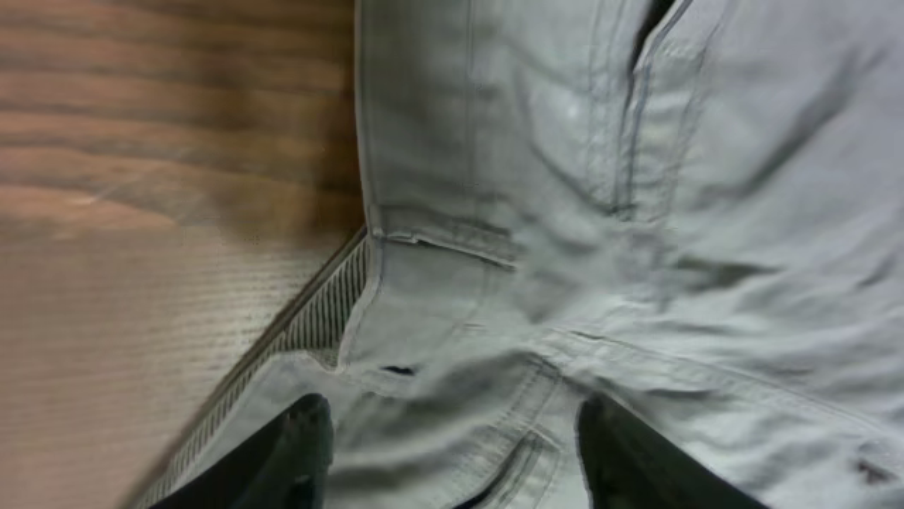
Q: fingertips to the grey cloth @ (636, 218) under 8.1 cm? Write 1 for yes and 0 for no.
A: 0
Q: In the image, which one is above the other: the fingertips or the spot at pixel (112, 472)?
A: the fingertips
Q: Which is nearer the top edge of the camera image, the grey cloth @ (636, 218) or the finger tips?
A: the grey cloth @ (636, 218)
